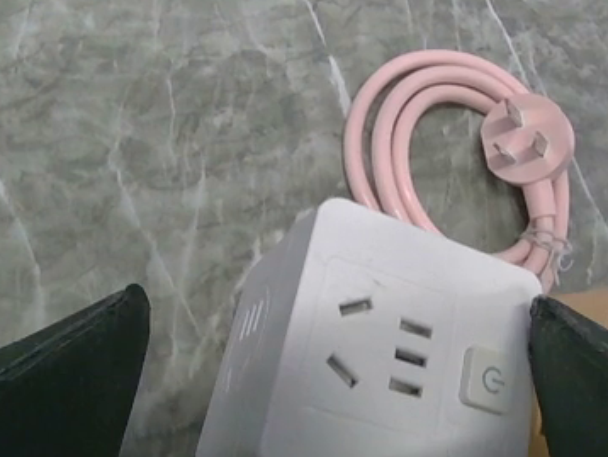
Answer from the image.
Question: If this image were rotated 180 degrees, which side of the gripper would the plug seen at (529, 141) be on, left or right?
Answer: Left

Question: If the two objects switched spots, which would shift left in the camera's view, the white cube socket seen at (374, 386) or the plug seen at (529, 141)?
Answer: The plug

